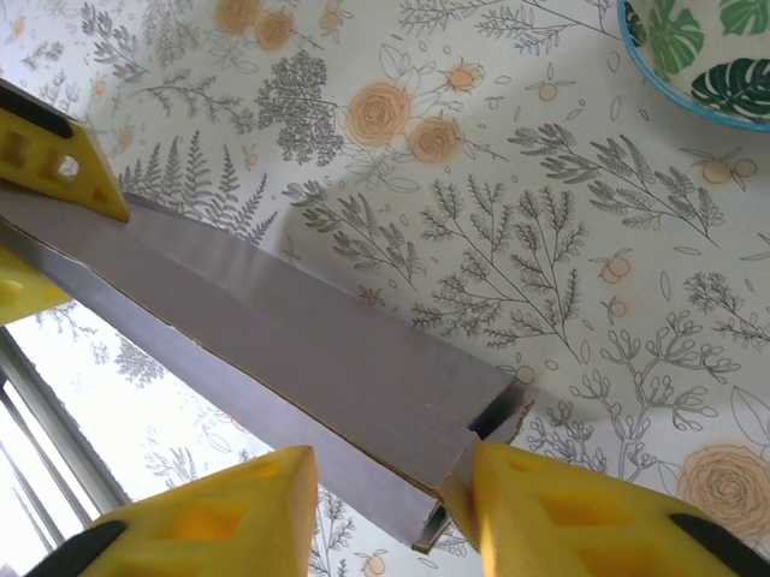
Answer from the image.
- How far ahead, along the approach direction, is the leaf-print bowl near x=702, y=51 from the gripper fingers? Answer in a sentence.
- The forward offset of the leaf-print bowl near x=702, y=51 from the gripper's fingertips along the tool axis is 16.8 cm.
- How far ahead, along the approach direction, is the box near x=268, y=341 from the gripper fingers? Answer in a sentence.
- The forward offset of the box near x=268, y=341 from the gripper's fingertips along the tool axis is 3.1 cm.
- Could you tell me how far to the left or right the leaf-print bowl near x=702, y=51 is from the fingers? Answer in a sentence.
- To line the gripper up with the leaf-print bowl near x=702, y=51, it needs to move 14.4 cm right.
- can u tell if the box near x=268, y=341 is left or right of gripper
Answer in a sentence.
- From the hand's current position, the box near x=268, y=341 is to the left.
